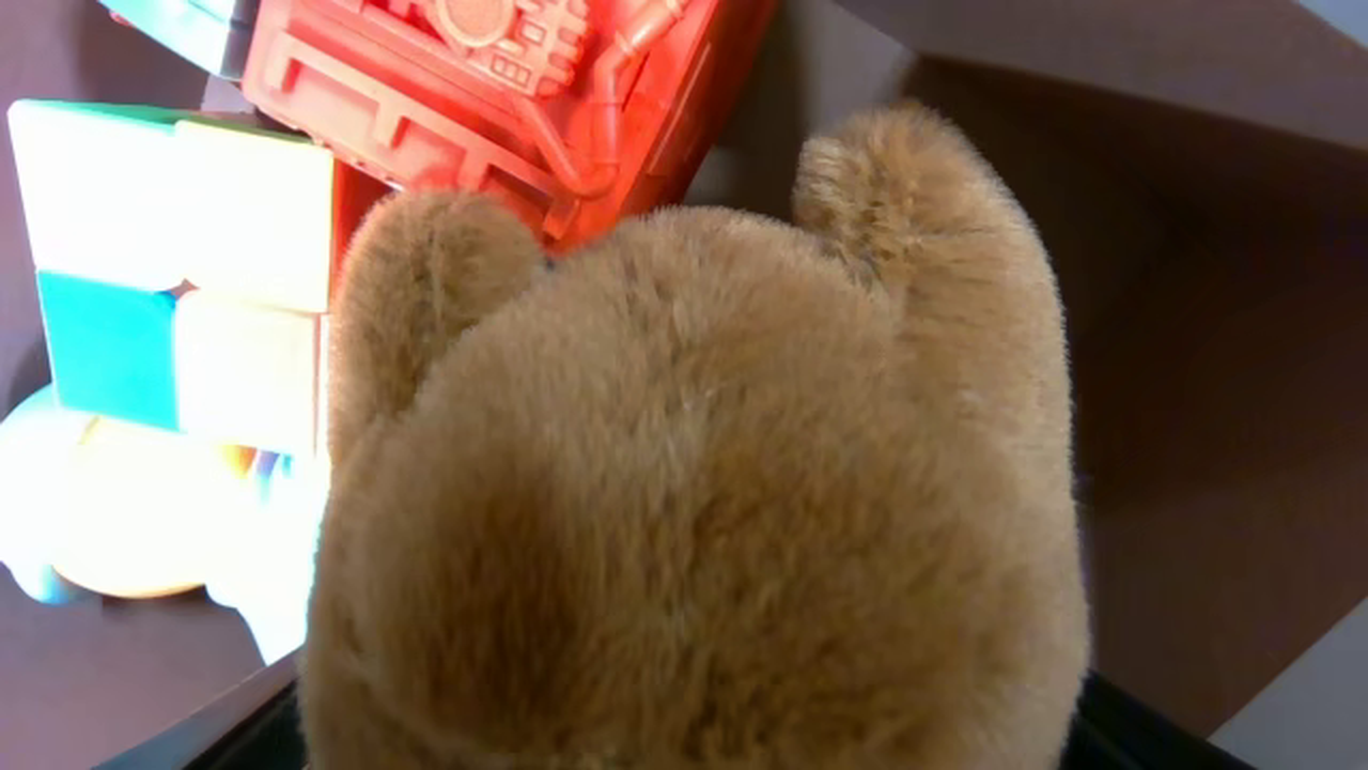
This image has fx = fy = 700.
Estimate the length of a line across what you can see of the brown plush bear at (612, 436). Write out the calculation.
Actual size ≈ 6.9 cm
Edge pixels: (330, 436), (1069, 436)
Size in the image = 1069 - 330 = 739 px
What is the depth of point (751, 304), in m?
0.06
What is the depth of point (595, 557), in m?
0.06
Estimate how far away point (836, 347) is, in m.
0.06
